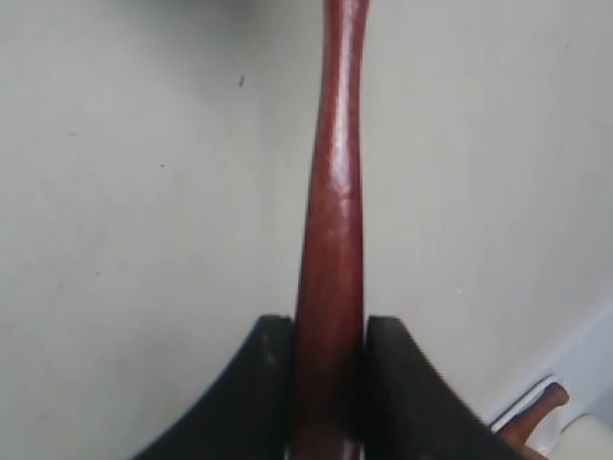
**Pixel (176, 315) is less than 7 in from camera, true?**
no

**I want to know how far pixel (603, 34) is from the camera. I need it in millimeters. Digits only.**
390

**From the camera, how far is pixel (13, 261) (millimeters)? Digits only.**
242

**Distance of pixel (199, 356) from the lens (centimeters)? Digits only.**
33.1

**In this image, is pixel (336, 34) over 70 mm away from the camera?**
yes

